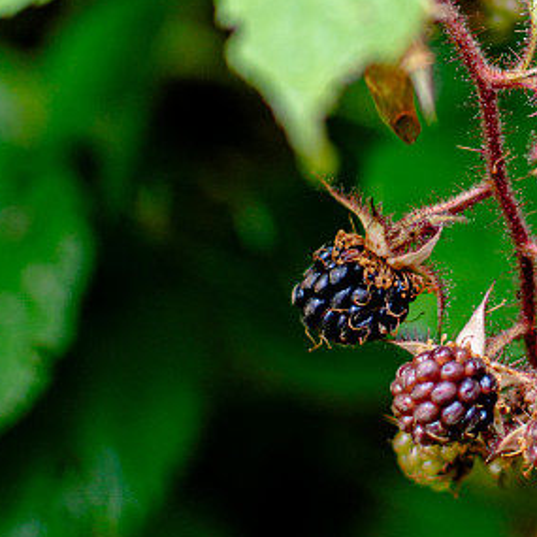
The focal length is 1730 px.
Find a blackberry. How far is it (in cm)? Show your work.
Position in the image: (353, 292)
Edges: (294, 291), (413, 296)
Apparent size = √((413 - 294)² + (296 - 291)²) = 119 px
Physical size ≈ 1.5 cm
Depth = focal length × physical size / apparent size = 1730 × 1.5 / 119 = 21.8 cm
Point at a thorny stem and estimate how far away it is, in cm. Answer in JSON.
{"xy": [500, 172], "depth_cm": 21.2}
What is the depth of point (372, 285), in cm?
21.4
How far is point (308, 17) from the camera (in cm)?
17.3
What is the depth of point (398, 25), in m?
0.173
